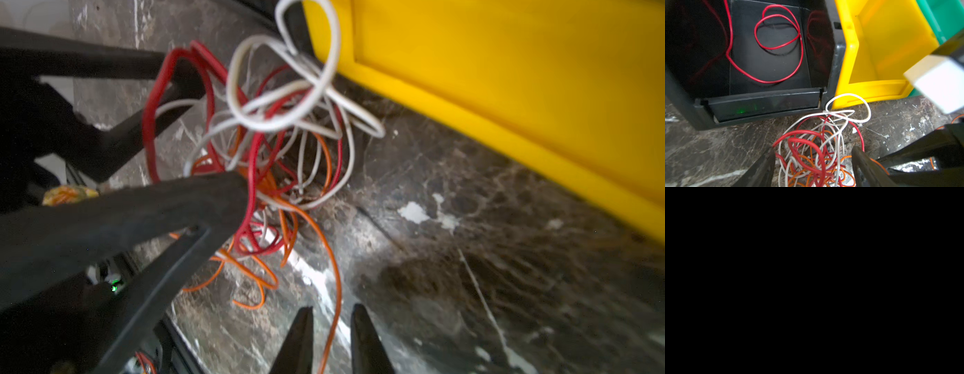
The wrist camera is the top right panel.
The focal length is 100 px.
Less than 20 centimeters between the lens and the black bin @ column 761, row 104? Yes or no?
Yes.
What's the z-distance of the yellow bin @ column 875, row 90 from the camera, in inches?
Close to 5.0 inches.
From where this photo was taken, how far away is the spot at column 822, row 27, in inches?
Looks like 3.8 inches.
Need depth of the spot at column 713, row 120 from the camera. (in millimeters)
Maybe 83 millimeters.
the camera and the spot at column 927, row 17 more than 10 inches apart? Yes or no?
No.
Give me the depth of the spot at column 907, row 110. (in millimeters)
It's about 187 millimeters away.
